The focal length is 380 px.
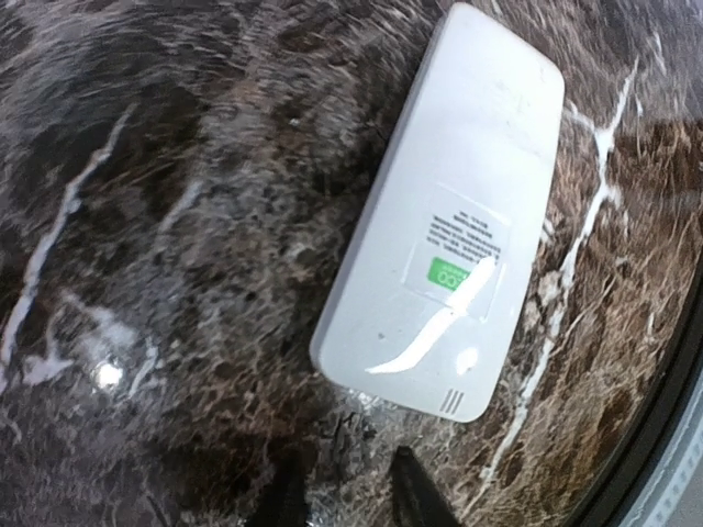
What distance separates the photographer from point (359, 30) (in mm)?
118

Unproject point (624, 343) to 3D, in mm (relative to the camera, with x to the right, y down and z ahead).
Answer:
(132, 37, 140)

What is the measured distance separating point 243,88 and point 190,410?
99 millimetres

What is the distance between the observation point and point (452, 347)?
0.098 metres

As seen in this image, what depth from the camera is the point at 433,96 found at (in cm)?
10.3

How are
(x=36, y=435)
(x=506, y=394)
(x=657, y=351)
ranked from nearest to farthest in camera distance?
(x=36, y=435) < (x=506, y=394) < (x=657, y=351)

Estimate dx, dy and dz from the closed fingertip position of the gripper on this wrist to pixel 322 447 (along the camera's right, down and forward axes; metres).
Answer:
(-0.009, 0.002, 0.013)

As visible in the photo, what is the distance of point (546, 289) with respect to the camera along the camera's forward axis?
12.9 centimetres

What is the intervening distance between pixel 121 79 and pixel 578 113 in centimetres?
18.6

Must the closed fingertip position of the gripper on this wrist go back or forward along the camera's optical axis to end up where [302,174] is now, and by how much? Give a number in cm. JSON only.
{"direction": "forward", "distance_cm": 1.7}

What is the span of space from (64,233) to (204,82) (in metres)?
0.064

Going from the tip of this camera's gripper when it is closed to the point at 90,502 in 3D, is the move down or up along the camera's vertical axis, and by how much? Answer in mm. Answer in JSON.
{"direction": "down", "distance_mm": 23}

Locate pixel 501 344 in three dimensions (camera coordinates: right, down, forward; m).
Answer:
(0.047, 0.023, 0.102)

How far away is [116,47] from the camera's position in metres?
0.097

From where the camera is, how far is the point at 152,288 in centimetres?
9.7

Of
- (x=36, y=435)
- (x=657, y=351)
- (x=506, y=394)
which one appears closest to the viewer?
(x=36, y=435)

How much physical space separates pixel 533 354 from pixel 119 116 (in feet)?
0.538

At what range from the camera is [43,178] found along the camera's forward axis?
0.295 feet

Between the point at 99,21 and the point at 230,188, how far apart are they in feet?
0.280

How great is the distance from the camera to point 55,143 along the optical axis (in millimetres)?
91

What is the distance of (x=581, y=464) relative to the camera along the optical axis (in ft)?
0.429

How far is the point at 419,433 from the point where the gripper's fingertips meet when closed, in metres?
0.031

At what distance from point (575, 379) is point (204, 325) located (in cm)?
14.2

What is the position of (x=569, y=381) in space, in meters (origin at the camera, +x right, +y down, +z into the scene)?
(0.093, 0.048, 0.130)

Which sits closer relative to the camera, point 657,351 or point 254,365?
point 254,365

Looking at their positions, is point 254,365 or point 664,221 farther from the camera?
point 664,221

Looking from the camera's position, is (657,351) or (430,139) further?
(657,351)
